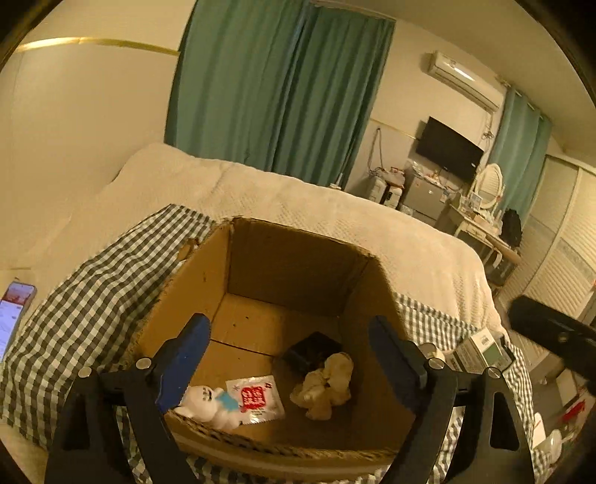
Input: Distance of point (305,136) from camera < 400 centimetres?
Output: yes
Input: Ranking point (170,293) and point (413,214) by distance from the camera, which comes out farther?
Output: point (413,214)
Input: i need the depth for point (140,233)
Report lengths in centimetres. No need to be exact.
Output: 34 centimetres
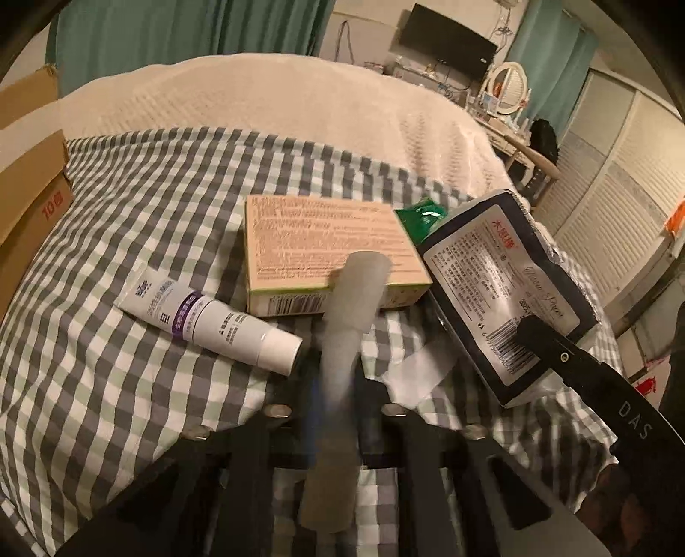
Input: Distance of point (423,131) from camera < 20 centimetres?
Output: no
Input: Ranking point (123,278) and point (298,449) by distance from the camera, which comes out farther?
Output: point (123,278)
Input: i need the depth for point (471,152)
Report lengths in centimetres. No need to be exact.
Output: 29 centimetres
